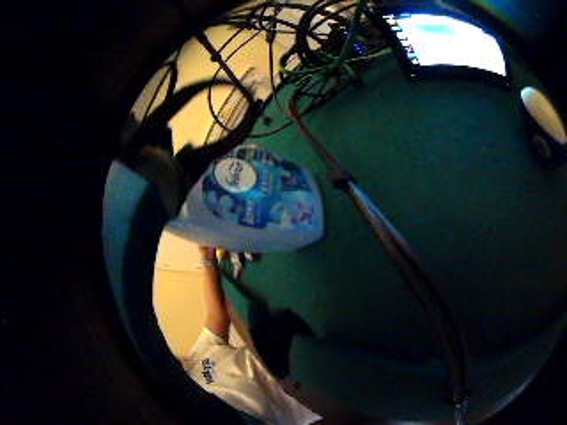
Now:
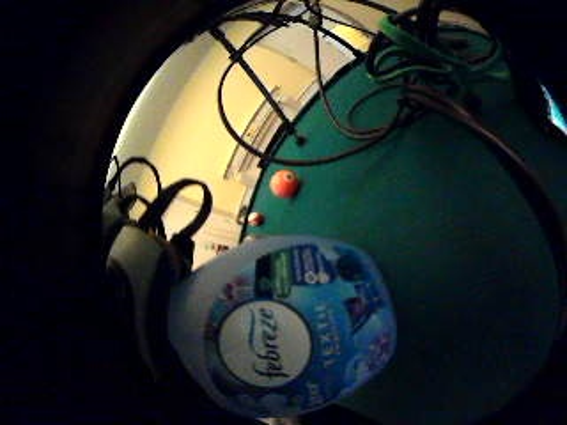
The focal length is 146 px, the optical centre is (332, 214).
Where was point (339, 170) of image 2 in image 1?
[283, 138]
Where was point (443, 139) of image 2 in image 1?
[333, 109]
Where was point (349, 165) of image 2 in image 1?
[288, 134]
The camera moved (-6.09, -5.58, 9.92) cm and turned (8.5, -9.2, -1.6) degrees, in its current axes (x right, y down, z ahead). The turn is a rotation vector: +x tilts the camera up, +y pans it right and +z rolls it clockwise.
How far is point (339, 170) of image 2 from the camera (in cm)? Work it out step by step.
Match in image 1: (283, 138)
Lens distortion: too large to triangulate
Estimated depth: about 19.3 cm
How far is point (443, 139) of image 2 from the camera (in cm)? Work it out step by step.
Match in image 1: (333, 109)
Lens distortion: too large to triangulate
Estimated depth: about 8.9 cm
